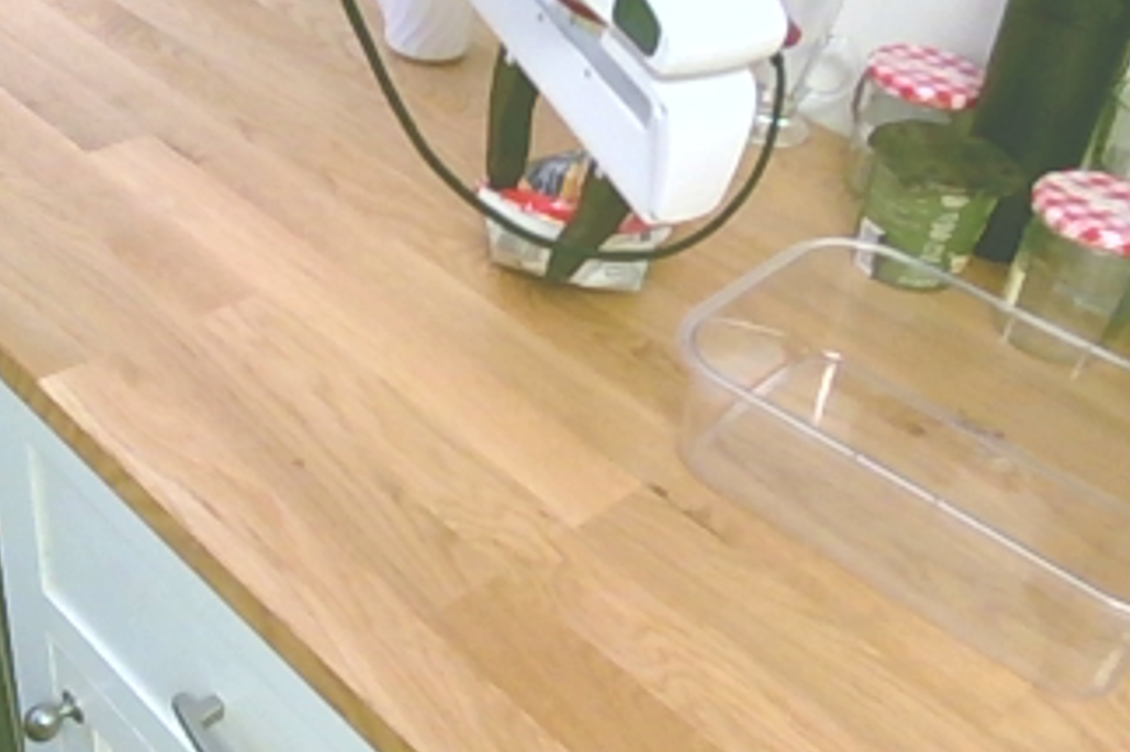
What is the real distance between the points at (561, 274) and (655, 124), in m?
0.137
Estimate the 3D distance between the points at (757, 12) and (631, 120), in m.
0.072
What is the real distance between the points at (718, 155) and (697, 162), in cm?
1.1
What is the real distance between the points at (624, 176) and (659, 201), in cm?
2.8
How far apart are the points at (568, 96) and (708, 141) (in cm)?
8.9
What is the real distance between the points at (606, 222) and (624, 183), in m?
0.052
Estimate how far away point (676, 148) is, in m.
0.589
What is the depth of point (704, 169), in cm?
60.6
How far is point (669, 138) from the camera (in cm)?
58.6
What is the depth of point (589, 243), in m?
0.694
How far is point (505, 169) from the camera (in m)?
0.761
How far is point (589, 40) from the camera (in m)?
0.635
